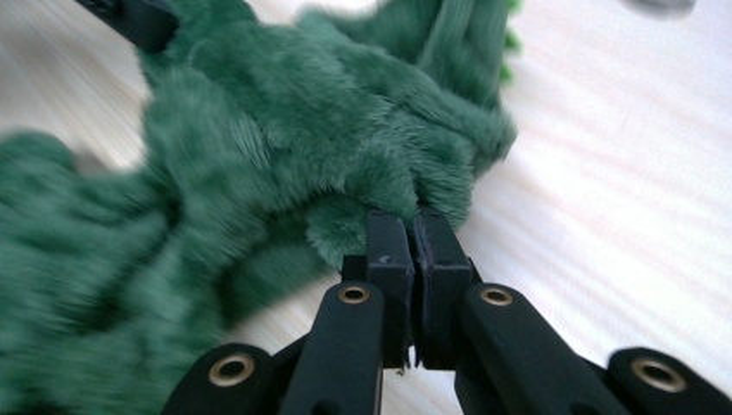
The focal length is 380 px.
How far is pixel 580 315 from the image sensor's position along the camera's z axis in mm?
142

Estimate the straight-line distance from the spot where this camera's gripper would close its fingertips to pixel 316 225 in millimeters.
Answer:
24

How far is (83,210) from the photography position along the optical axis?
0.132 metres

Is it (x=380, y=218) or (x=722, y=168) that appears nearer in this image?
(x=380, y=218)

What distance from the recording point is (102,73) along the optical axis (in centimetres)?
21.0

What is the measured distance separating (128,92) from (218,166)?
0.466 ft

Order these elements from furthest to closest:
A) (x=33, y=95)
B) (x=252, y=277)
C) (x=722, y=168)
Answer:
(x=33, y=95) > (x=722, y=168) > (x=252, y=277)

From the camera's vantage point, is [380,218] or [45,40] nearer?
[380,218]

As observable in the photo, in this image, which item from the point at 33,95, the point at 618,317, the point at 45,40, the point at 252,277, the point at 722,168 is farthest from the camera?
the point at 45,40

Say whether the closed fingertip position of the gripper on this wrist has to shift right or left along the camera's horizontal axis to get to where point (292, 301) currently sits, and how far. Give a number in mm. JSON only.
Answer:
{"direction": "left", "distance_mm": 34}

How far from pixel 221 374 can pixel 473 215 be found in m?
0.130

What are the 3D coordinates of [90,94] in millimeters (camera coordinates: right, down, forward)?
(-149, -61, 201)

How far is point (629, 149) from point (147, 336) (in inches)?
8.44

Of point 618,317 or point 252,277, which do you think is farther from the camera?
point 618,317

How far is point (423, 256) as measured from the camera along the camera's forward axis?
0.267 ft

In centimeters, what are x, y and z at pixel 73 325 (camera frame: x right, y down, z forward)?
(-8.0, 3.3, 10.2)

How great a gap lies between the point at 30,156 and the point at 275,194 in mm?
133

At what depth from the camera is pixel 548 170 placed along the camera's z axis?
0.579 ft

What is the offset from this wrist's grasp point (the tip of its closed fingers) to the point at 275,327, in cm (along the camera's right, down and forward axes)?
(-3.9, 3.3, 1.2)

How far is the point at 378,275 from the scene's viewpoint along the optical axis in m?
0.075

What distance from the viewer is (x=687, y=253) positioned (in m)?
0.155

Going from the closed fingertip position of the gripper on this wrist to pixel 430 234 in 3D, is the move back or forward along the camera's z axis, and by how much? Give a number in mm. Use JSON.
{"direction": "back", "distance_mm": 24}

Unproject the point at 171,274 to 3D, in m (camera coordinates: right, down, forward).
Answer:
(-0.055, 0.019, 0.107)

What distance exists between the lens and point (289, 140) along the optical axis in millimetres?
108

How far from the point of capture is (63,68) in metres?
0.212

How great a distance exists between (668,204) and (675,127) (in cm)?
5.2

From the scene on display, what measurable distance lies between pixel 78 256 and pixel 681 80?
295mm
